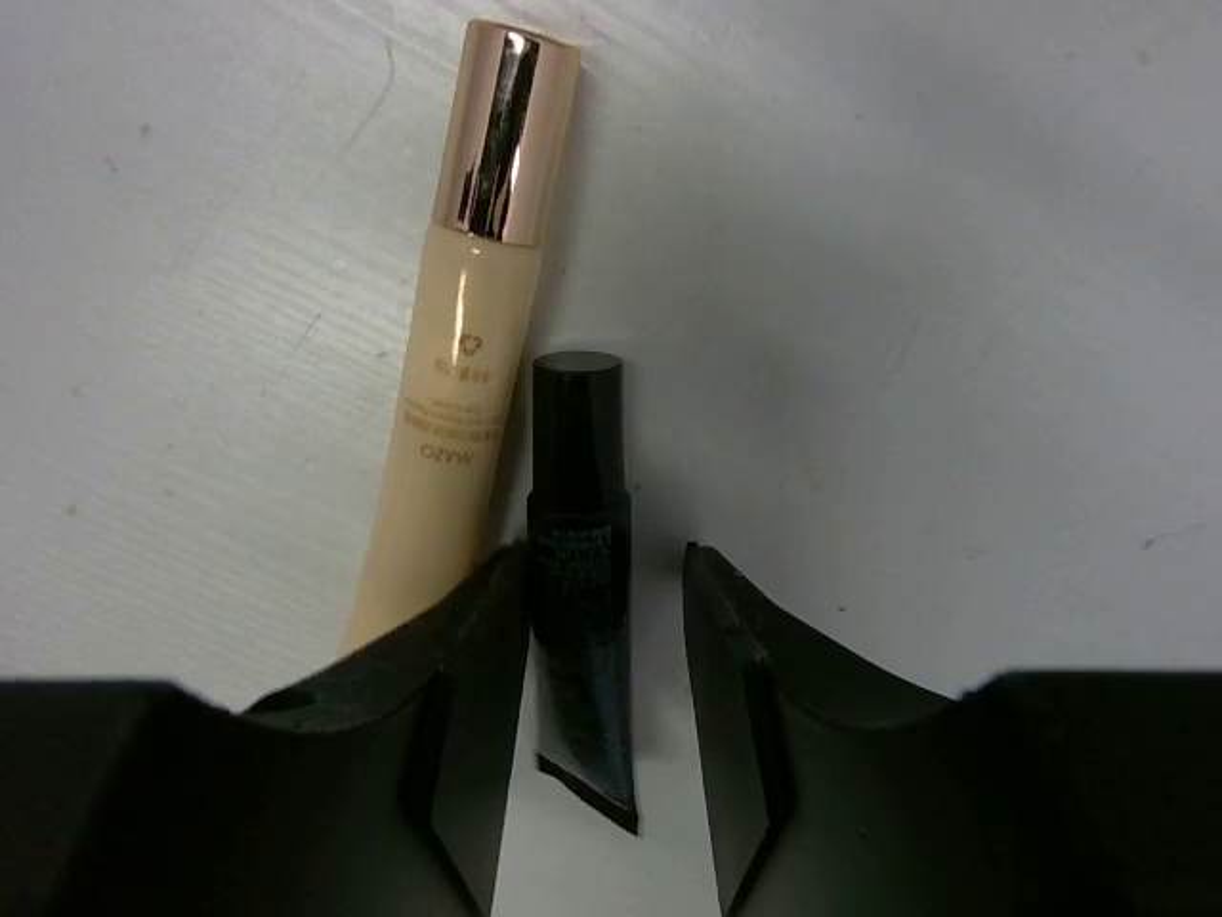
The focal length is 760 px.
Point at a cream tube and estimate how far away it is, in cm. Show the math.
Pixel: (482, 256)
Endpoints: (410, 334), (520, 357)
Apparent span = √((520 - 410)² + (357 - 334)²) = 112 px
True span ≈ 1.8 cm
Distance from the camera = focal length · true span / apparent span = 760 · 1.8 / 112 = 12.2 cm
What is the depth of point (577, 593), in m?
0.135
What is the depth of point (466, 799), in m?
0.089
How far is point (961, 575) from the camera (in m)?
0.152
